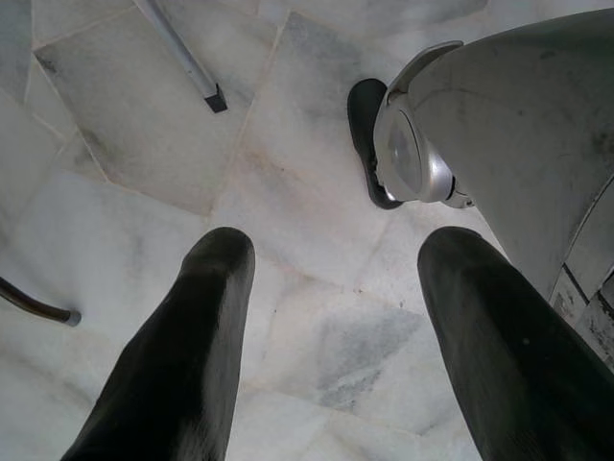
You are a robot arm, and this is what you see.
**Question:** Need depth of the surface at column 96, row 280 from the camera.
1) 63.9 centimetres
2) 35.4 centimetres
**Answer:** 1)

**Question:** Check which of the surface at column 143, row 122 and the surface at column 419, row 424 is farther from the camera.
1) the surface at column 143, row 122
2) the surface at column 419, row 424
**Answer:** 2)

**Question:** What depth would a depth sensor at the camera report for the surface at column 290, row 393?
1) 117.8 centimetres
2) 69.3 centimetres
**Answer:** 2)

**Question:** Please report how much more distance separates the camera from the surface at column 324, row 423 than from the surface at column 77, row 73.
1) 17.8 centimetres
2) 8.1 centimetres
**Answer:** 1)

**Question:** How far would I have to move to get from the surface at column 290, row 393 to the surface at column 419, row 424 in a straight line?
1) 13.3 centimetres
2) 24.9 centimetres
**Answer:** 2)

**Question:** Work out how far the surface at column 55, row 308 is from the camera's viewpoint.
1) 62.1 centimetres
2) 133.6 centimetres
**Answer:** 1)

